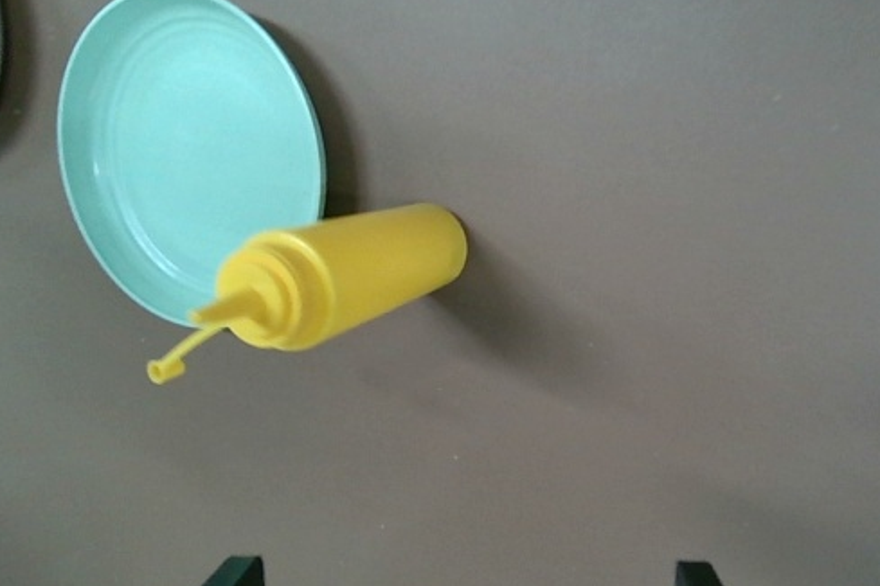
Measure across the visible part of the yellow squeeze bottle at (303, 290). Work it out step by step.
Real size ≈ 4.4 cm
Edge pixels: (288, 229), (316, 343)
Size in pixels = √((316 − 288)² + (343 − 229)²) = 117 px
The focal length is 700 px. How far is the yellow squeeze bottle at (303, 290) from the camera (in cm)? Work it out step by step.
Depth = focal length × real size / size in pixels = 700 × 4.4 / 117 = 26.3 cm
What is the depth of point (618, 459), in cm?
38.3
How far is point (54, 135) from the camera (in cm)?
47.6
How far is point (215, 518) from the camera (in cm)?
51.0
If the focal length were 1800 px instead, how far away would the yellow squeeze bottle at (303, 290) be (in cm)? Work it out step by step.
Depth = focal length × real size / size in pixels = 1800 × 4.4 / 117 = 67.7 cm
